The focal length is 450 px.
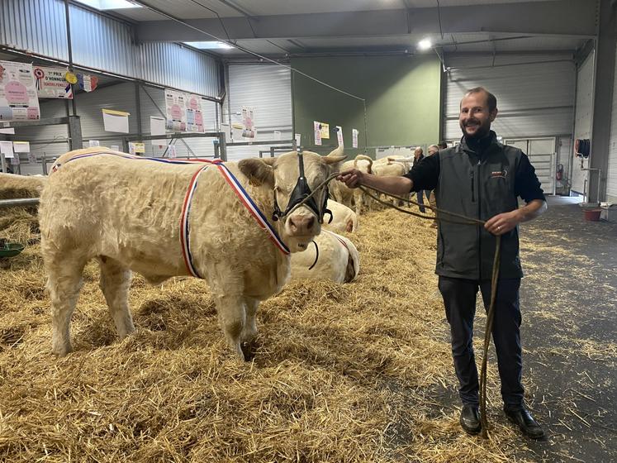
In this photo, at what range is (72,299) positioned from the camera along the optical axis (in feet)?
10.2

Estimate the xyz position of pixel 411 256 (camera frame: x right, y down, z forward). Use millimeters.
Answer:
(1504, 367, 6562)

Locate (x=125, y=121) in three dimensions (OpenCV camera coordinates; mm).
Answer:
(-2326, -1405, 5742)

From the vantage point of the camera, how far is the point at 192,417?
226 centimetres

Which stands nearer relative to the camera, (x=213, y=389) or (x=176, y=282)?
(x=213, y=389)

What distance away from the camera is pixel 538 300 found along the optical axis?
4656 millimetres

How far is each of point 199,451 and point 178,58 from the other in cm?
1663

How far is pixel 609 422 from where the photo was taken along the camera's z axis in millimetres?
2506

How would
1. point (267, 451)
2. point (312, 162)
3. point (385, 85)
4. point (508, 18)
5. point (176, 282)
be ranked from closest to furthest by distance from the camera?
point (267, 451) < point (312, 162) < point (176, 282) < point (508, 18) < point (385, 85)

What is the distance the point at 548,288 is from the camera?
5.09 m

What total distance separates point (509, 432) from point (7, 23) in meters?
12.4

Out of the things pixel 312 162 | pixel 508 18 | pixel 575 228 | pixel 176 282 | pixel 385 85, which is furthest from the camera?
pixel 385 85

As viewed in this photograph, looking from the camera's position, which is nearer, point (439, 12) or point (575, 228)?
point (575, 228)

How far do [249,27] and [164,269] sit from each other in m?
11.6

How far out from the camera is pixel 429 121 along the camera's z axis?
59.8 ft

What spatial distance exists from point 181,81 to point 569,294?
15240 millimetres

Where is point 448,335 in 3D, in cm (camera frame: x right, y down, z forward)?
(116, 86, 374)

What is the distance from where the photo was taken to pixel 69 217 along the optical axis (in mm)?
2963

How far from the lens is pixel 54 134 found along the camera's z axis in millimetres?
20547

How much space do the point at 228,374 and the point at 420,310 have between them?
2306 millimetres

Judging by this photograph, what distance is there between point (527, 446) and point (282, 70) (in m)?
18.7

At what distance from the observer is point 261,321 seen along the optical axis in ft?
12.1

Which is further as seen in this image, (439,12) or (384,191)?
(439,12)
